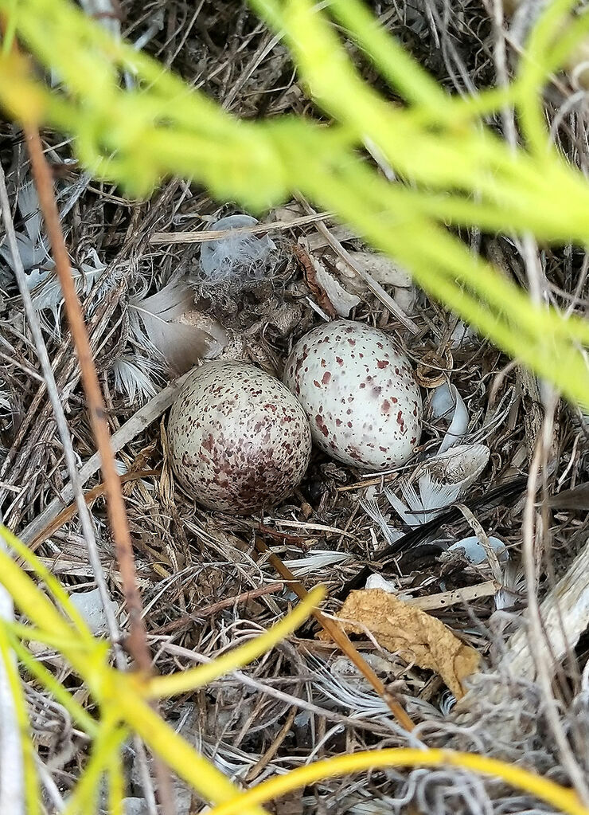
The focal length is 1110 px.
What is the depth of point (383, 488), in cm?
18.0
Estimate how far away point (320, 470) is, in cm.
18.7
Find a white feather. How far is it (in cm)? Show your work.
Position in the image: (165, 327)
Opposite edges: (143, 290), (191, 366)
Apparent size = √((191 - 143)² + (366 - 290)²) = 90 px
Physical size ≈ 1.5 cm
Depth = focal length · physical size / apparent size = 1110 · 1.5 / 90 = 18.5 cm
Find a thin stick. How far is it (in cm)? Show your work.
Position in the image: (94, 402)
Opposite edges: (29, 126), (146, 671)
Apparent size = √((146 - 29)² + (671 - 126)²) = 557 px
Physical size ≈ 6.1 cm
Depth = focal length · physical size / apparent size = 1110 · 6.1 / 557 = 12.2 cm
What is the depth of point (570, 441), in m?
0.160
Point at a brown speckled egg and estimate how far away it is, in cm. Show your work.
Position in the image: (356, 394)
Opposite edges: (315, 329), (400, 463)
Apparent size = √((400 - 315)² + (463 - 329)²) = 159 px
Physical size ≈ 2.5 cm
Depth = focal length · physical size / apparent size = 1110 · 2.5 / 159 = 17.5 cm
